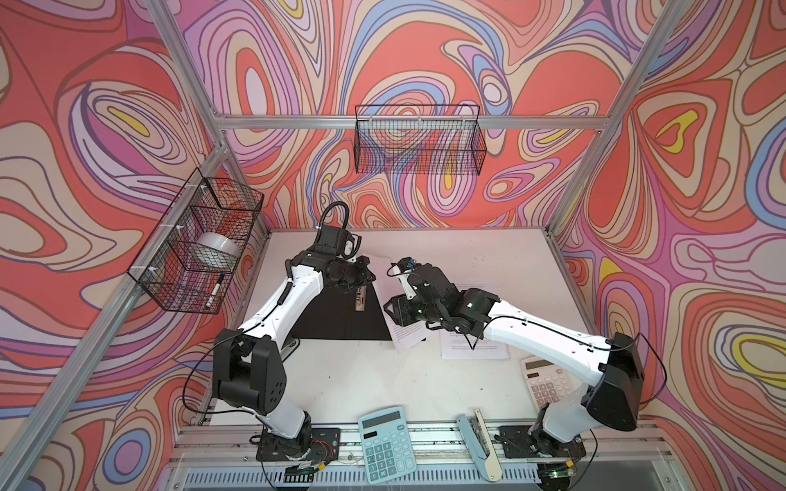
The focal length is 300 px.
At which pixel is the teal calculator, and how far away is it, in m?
(386, 441), 0.733 m
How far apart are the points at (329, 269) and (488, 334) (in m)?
0.333
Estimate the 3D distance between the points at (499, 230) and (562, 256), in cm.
26.8
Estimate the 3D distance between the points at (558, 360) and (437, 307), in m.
0.213
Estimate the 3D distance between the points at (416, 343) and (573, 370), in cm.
49.6
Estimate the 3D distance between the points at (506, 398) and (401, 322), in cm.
41.8
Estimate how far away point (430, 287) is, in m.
0.564
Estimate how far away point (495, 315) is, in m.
0.519
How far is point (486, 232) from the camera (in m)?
1.253
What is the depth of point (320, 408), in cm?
84.8
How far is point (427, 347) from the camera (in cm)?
91.8
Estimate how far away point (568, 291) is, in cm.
105.6
